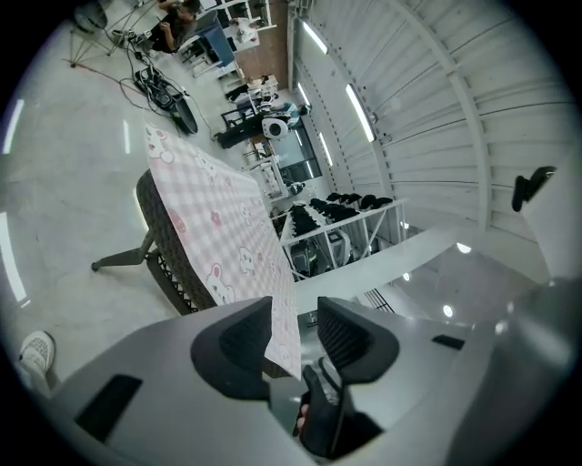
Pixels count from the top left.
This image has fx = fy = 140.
Query: Give the depth of the tablecloth seen at (218,218) relative to the camera. Answer in m. Number only.
Result: 0.29
Query: Estimate the camera's range to point (278,130). Answer in m. Number only.
Result: 1.90
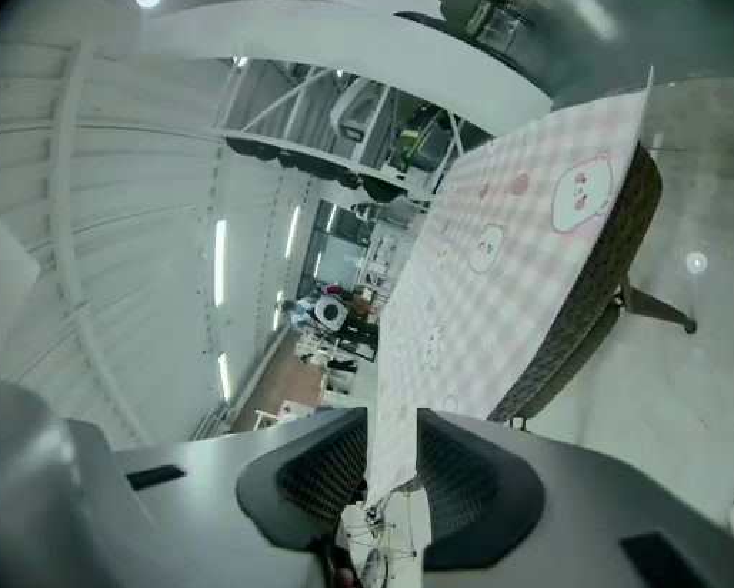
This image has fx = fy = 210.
Query: Give the depth of the tablecloth seen at (503,254) relative to the camera. Answer in m. Number only.
Result: 0.24
Query: Estimate the camera's range to point (514,284). Answer in m. Number only.
Result: 0.21
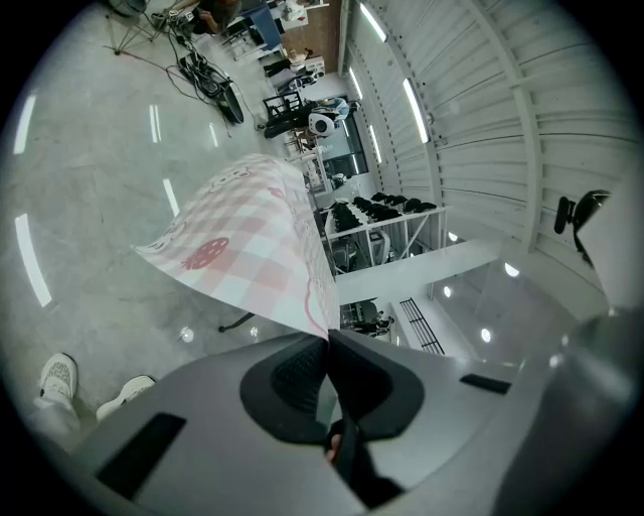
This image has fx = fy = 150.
Query: Give the depth of point (427,275) relative to the camera. Answer in m. Number only.
Result: 1.29
Query: Estimate the camera's range to point (452,159). Answer in m. Number only.
Result: 1.87
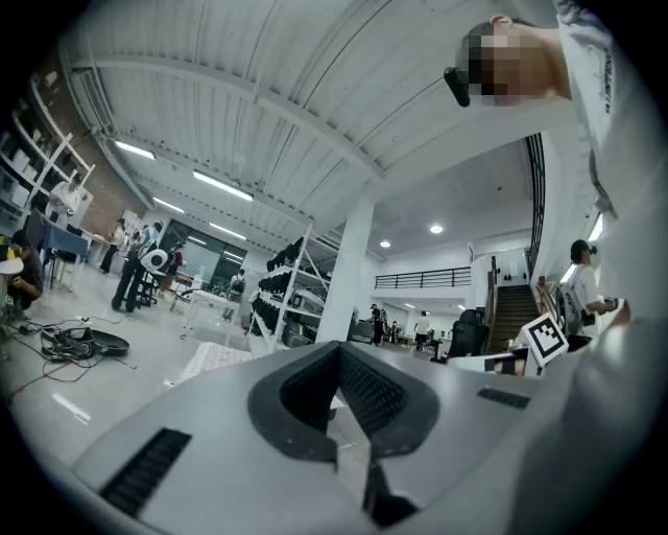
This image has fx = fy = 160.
Query: Give the depth of the pale tablecloth seen at (216,359) relative to the camera. Answer in m. Number only.
Result: 0.67
Query: Estimate the camera's range to point (343,268). Answer in m. Number only.
Result: 1.89
